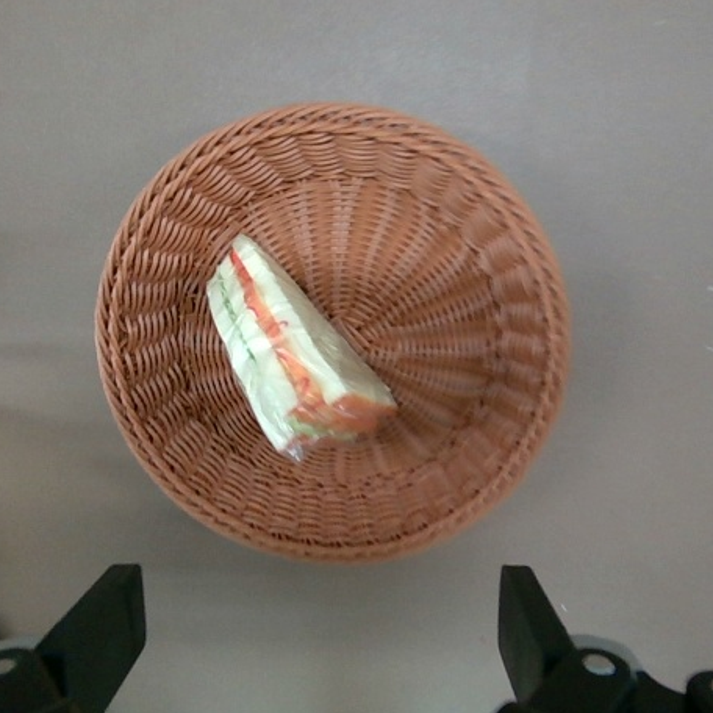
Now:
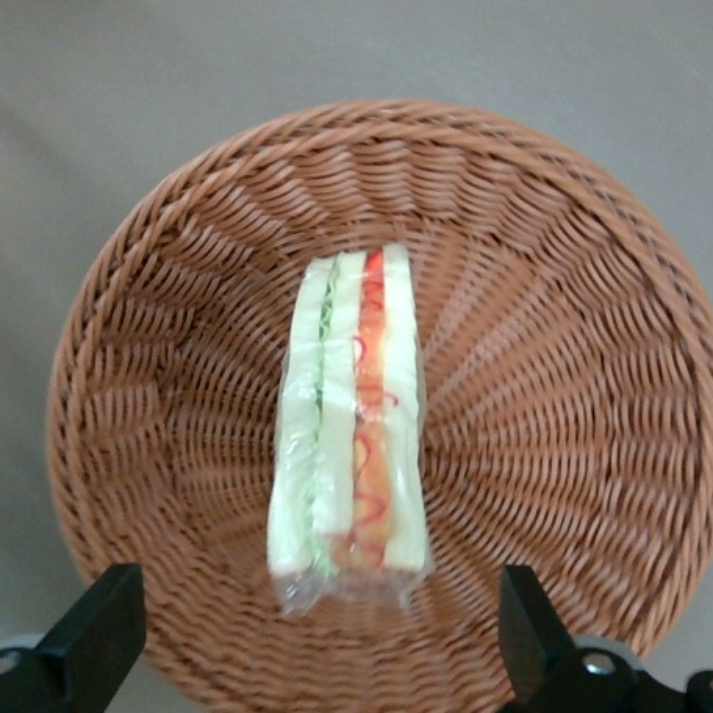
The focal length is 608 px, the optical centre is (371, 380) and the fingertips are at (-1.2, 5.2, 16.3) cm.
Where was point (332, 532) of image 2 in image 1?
[288, 410]
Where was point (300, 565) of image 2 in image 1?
[289, 438]
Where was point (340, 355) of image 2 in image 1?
[246, 322]
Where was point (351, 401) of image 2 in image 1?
[265, 342]
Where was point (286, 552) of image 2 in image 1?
[278, 436]
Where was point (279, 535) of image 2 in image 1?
[269, 430]
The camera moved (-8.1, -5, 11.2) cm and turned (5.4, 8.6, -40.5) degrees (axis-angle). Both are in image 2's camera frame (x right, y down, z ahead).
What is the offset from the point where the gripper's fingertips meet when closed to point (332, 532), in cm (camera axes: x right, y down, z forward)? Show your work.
In image 1: (288, 410)
Lens distortion: small
With the camera's turn undone = (288, 410) rotated by (-5.4, -8.6, 40.5) degrees = (180, 370)
Shift in y = 370 - 532 = -162 px
Pixels from centre = 370 - 380 = -10 px
Depth = (focal length * move down - pixels from centre * move ahead) / shift = (608 * (-5) - (-10) * 11.2) / (-162) = (-3040 - (-112)) / (-162) = -2928 / (-162) = 18.1 cm
Right of the camera = (x - centre x) * depth / focal length = (332 - 371) * 18.1 / 608 = -1.2 cm
Down from the camera = (y - centre y) * depth / focal length = (532 - 380) * 18.1 / 608 = 4.5 cm
From the fingertips = (right, down, depth) - fingertips = (-1.2, 4.5, 18.1) - (-1.2, 5.2, 16.3) = (0.0, -0.7, 1.8) cm
Between the fingers? no
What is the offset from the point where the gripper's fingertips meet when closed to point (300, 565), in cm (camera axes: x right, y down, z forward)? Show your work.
In image 1: (289, 438)
Lens distortion: small
With the camera's turn undone = (289, 438) rotated by (-5.4, -8.6, 40.5) degrees = (161, 392)
Shift in y = 392 - 565 = -173 px
Pixels from centre = 392 - 380 = 12 px
Depth = (focal length * move down - pixels from centre * move ahead) / shift = (608 * (-5) - 12 * 11.2) / (-173) = (-3040 - 134.4) / (-173) = -3174.4 / (-173) = 18.3 cm
Right of the camera = (x - centre x) * depth / focal length = (300 - 371) * 18.3 / 608 = -2.1 cm
Down from the camera = (y - centre y) * depth / focal length = (565 - 380) * 18.3 / 608 = 5.6 cm
From the fingertips = (right, down, depth) - fingertips = (-2.1, 5.6, 18.3) - (-1.2, 5.2, 16.3) = (-0.9, 0.4, 2.0) cm
Between the fingers? no
